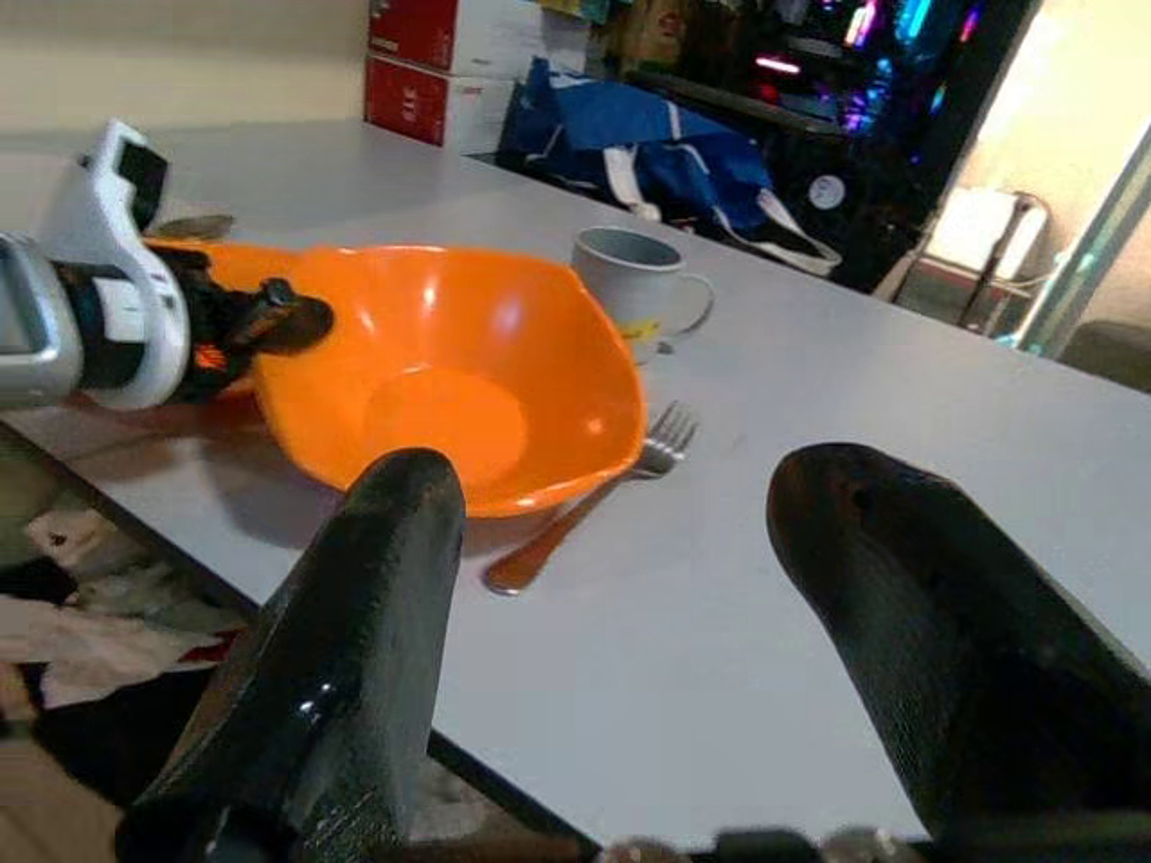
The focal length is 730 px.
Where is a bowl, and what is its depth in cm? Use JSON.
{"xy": [477, 355], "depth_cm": 43.1}
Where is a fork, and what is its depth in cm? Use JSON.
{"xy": [509, 576], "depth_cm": 31.4}
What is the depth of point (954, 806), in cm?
6.9
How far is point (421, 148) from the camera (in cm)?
96.7
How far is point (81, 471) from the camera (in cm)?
31.9
